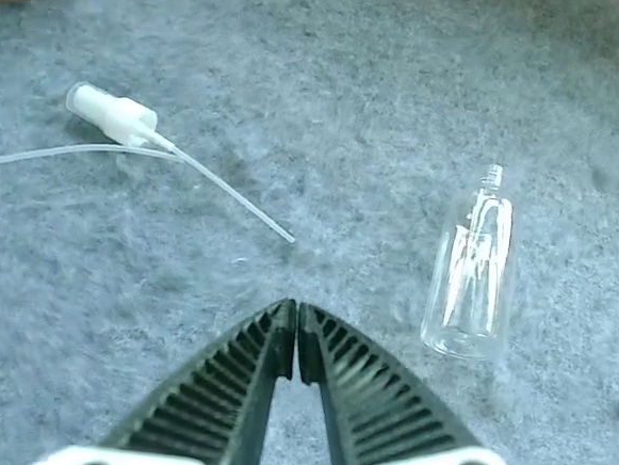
Along the viewing direction, how far away is point (x=276, y=4)? -> about 0.325 meters
Along the viewing direction, how far away is point (x=204, y=86)? -> about 0.286 meters
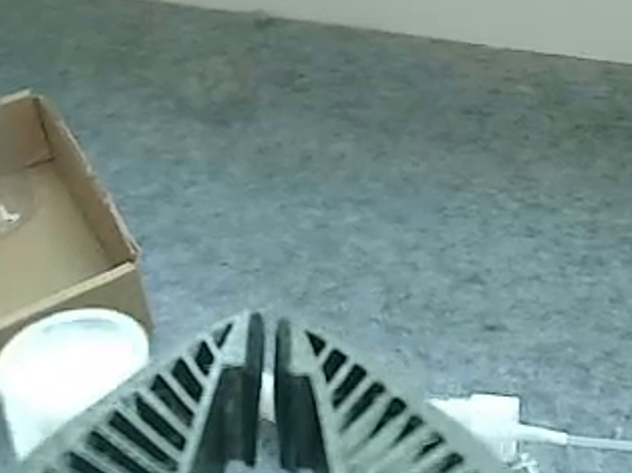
Along the viewing direction, how far away is point (x=298, y=300)? -> about 0.393 meters
Along the viewing direction, how far away is point (x=335, y=119)? -> about 0.482 meters
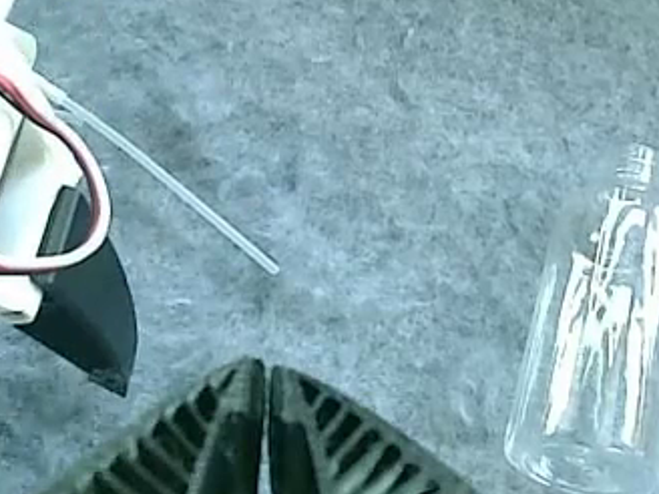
Along the viewing direction, how far away is point (x=207, y=51)? -> about 0.297 meters
Along the viewing direction, how far away is point (x=467, y=440)? -> about 0.265 meters
